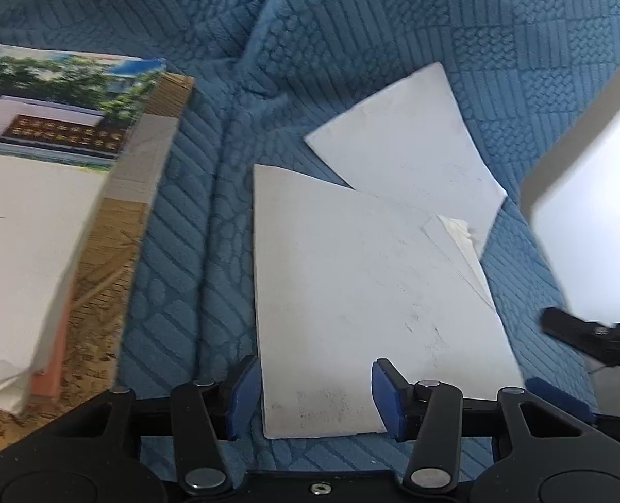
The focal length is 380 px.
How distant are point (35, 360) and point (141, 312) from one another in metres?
0.077

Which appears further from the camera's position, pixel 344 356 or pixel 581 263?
pixel 581 263

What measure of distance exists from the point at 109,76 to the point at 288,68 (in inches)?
6.73

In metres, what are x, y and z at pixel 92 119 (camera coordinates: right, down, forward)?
(-0.107, -0.067, 0.161)

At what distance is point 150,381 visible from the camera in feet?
0.504

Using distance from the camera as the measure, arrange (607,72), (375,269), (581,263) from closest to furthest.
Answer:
(375,269) → (607,72) → (581,263)

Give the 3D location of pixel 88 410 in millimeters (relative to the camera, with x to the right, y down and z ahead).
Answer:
(-56, 38, 79)

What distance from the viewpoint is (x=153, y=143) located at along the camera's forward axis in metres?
0.219

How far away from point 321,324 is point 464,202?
0.226 meters

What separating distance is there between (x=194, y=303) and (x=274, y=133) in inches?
6.21

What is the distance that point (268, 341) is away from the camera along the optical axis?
0.633ft

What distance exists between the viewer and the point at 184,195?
0.716 ft

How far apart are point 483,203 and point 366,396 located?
27.2 cm

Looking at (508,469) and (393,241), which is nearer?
(508,469)

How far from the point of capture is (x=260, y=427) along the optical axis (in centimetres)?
16.6

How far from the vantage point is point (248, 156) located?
26.0 cm

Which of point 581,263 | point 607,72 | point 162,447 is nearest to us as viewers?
point 162,447

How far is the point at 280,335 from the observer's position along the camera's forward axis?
19.7 centimetres

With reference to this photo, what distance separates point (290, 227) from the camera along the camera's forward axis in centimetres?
24.0

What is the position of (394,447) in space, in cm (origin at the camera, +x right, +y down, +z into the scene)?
(4.7, 10.8, 19.0)

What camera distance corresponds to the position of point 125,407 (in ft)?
0.264

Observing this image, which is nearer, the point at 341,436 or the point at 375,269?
the point at 341,436

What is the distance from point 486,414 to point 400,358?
14.2 centimetres
